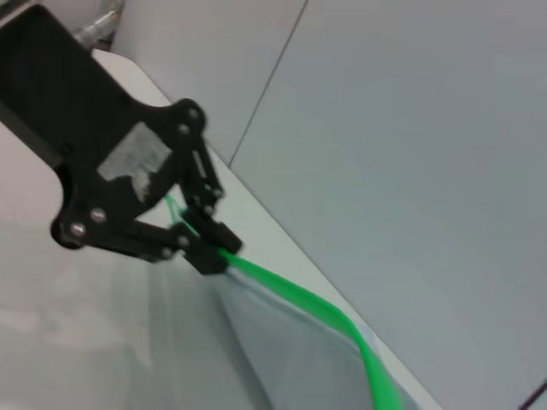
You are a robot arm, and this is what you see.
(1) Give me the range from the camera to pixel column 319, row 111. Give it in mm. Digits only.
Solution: 537
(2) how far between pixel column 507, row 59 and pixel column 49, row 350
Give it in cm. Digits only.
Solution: 37.3
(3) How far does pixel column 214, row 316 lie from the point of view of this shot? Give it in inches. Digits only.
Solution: 15.4
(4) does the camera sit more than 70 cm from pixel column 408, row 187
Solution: no
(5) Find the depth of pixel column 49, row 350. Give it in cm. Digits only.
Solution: 30.1
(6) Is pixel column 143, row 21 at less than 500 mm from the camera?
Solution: no
